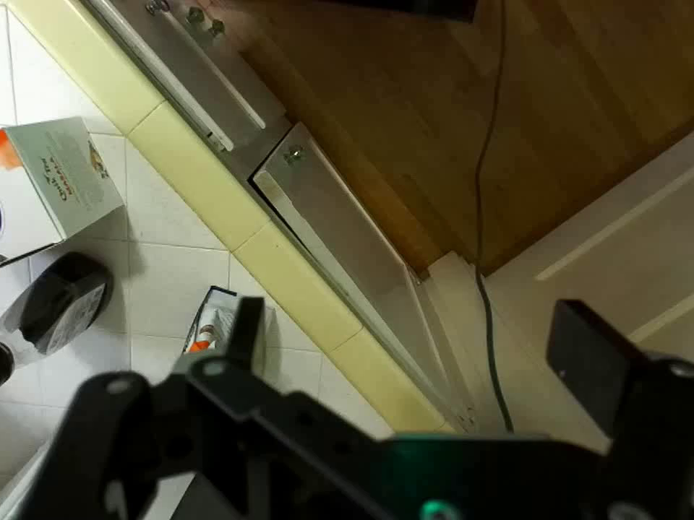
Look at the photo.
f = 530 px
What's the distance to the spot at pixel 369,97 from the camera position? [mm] About 1399 millimeters from the camera.
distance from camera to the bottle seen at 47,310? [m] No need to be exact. Close to 0.45 meters.
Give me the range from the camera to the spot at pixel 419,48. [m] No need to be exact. Looks like 1.36 meters.
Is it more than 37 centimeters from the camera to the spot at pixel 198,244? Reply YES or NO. YES
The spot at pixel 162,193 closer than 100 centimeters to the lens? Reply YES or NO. YES
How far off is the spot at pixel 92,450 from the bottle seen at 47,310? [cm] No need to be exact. It's about 43 centimeters.
